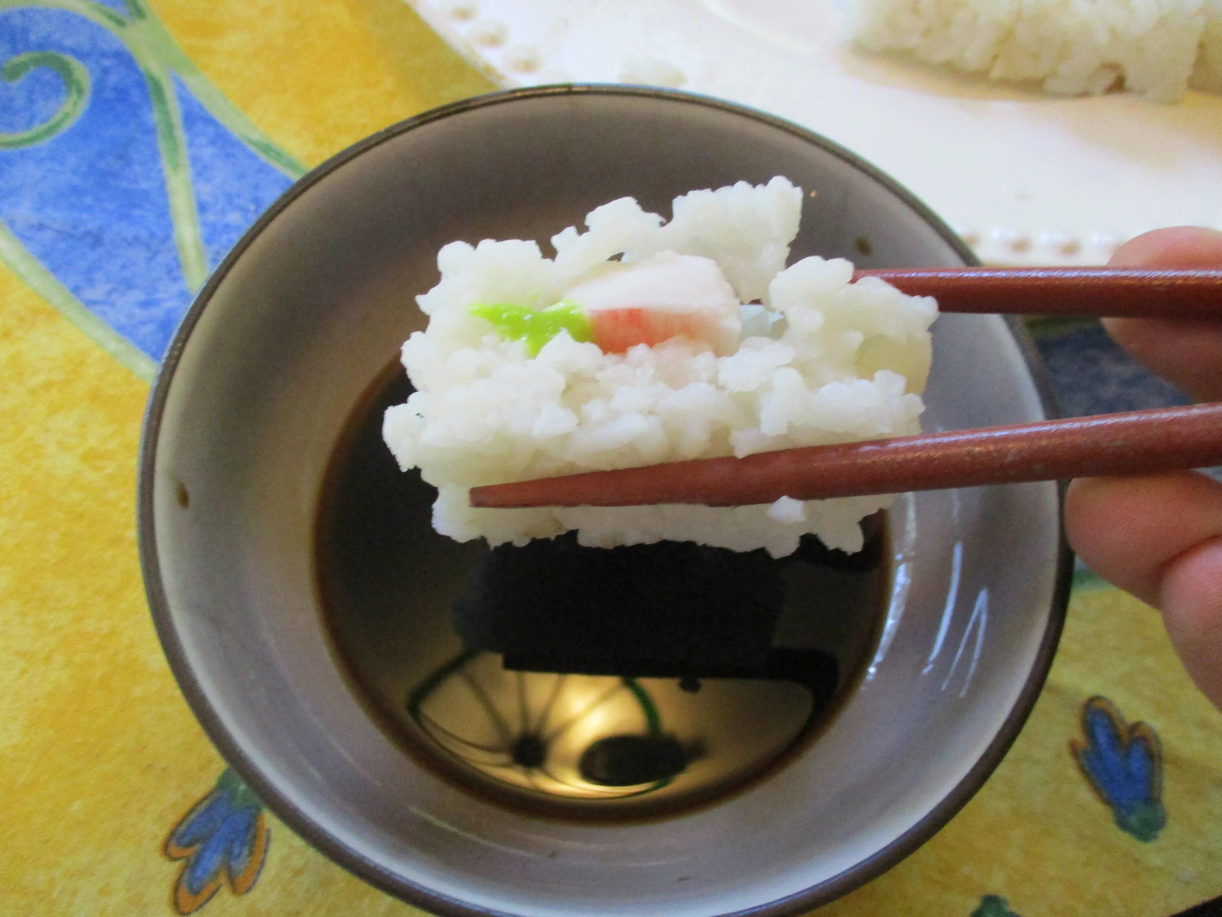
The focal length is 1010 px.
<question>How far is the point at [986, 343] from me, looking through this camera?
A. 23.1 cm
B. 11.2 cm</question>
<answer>B.</answer>
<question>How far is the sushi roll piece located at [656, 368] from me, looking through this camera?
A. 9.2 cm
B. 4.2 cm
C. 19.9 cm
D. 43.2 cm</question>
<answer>A.</answer>
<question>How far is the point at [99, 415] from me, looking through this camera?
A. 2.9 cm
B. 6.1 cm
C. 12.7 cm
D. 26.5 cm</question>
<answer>C.</answer>
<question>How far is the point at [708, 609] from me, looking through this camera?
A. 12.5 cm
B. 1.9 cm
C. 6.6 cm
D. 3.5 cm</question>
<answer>A.</answer>
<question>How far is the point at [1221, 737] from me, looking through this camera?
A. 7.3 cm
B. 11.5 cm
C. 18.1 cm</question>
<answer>B.</answer>
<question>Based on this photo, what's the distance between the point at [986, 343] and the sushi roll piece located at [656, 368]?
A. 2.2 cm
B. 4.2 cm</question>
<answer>B.</answer>
